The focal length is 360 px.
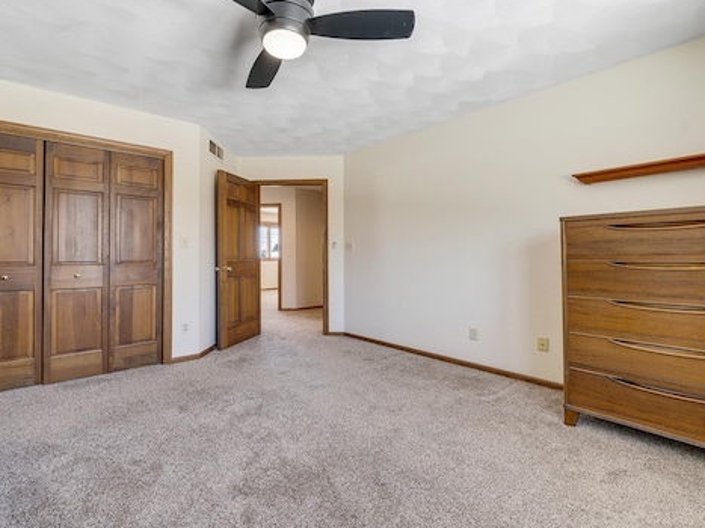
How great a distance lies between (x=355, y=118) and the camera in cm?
331

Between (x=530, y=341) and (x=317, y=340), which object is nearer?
(x=530, y=341)

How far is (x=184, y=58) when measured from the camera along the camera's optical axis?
2.27 meters

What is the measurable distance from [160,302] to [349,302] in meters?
2.13

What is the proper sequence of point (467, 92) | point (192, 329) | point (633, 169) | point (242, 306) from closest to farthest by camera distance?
point (633, 169)
point (467, 92)
point (192, 329)
point (242, 306)

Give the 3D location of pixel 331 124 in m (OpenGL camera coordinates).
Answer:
(-0.21, 1.34, -3.44)

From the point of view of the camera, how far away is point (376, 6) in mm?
1851

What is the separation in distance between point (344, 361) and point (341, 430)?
1386 millimetres

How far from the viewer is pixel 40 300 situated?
268cm

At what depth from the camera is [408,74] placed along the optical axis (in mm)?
2540

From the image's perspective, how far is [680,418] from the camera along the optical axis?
179 centimetres

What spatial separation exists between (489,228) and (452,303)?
0.78 meters

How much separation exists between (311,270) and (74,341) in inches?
169

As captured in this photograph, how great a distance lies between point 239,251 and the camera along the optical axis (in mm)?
4111

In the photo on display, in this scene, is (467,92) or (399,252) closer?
(467,92)

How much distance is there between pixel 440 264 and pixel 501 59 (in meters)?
1.76

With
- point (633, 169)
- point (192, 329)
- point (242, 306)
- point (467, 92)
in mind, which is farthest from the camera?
point (242, 306)

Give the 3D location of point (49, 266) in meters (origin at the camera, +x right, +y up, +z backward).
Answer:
(-2.39, -0.02, -2.71)

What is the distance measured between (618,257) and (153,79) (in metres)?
3.18

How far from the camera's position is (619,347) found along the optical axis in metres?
1.98

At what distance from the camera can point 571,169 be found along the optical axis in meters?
2.68

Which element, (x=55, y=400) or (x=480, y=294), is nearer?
(x=55, y=400)

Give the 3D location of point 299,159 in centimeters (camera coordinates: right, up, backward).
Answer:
(-67, 131, -444)
